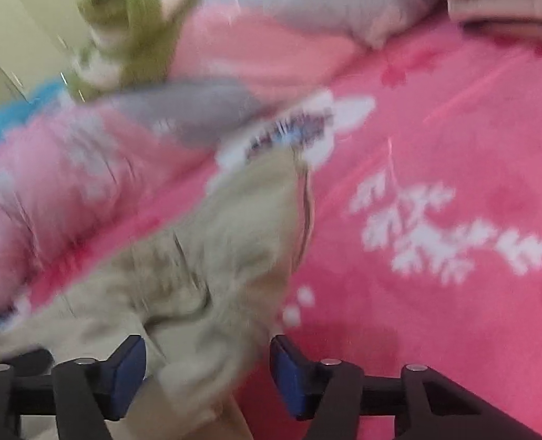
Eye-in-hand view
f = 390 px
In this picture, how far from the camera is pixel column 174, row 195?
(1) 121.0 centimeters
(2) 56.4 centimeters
2
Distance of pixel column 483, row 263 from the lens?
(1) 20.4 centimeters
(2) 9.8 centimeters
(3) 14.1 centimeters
1
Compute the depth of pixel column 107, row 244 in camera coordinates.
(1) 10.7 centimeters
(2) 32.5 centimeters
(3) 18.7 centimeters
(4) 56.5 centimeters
4
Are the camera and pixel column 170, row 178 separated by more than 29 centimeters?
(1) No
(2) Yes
2
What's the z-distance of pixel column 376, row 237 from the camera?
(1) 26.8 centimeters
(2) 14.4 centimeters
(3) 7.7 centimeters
1
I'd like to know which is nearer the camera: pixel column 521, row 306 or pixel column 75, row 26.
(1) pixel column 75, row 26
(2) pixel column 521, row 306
2
